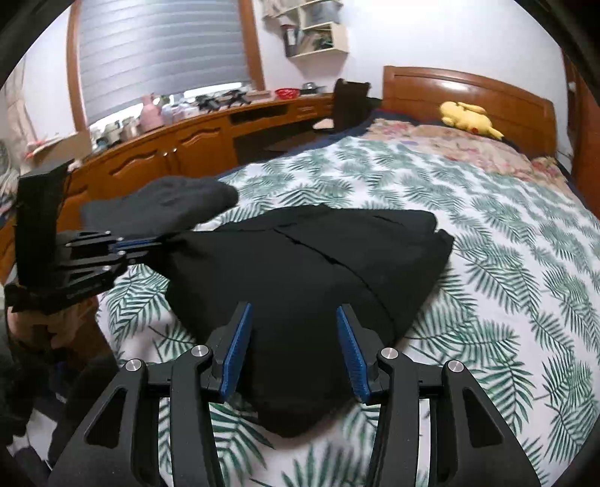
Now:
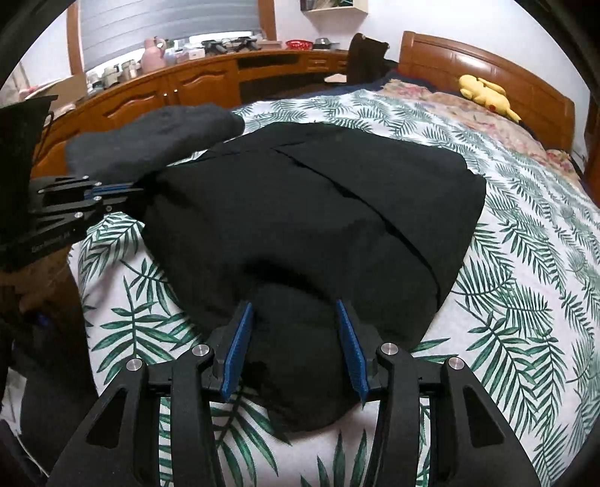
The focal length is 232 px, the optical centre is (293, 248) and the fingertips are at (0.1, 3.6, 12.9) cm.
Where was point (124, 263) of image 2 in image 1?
[152, 328]
